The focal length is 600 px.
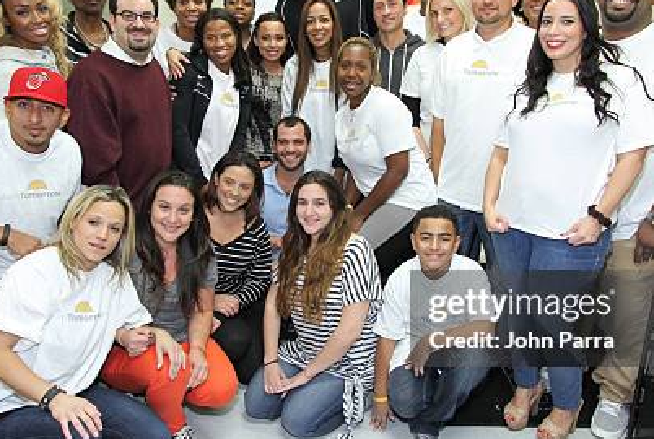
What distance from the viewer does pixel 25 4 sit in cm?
232

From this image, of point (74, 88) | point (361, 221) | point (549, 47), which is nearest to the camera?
point (549, 47)

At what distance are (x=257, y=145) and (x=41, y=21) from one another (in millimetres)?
1045

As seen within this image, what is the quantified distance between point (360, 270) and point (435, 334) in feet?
1.17

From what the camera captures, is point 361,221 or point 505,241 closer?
point 505,241

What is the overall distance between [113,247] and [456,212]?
136cm

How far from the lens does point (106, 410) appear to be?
188 centimetres

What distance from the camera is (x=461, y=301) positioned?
2272mm

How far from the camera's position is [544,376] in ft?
8.19

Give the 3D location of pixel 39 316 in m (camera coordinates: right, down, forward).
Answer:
(-0.83, 0.28, 1.72)

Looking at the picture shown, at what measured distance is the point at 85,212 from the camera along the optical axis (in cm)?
177

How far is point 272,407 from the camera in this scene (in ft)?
7.76

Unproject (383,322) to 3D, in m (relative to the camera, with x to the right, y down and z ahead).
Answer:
(0.21, 0.39, 2.26)

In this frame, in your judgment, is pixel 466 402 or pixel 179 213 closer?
pixel 179 213

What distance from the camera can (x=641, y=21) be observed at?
208 centimetres

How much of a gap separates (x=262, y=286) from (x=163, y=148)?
735mm

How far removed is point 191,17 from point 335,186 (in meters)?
1.23

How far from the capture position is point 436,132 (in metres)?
2.61

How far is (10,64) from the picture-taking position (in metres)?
2.30

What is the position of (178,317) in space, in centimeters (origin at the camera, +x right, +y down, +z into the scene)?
(-58, 38, 231)

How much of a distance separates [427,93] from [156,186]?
4.53ft

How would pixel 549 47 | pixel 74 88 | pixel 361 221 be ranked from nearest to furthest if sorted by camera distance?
pixel 549 47 → pixel 74 88 → pixel 361 221
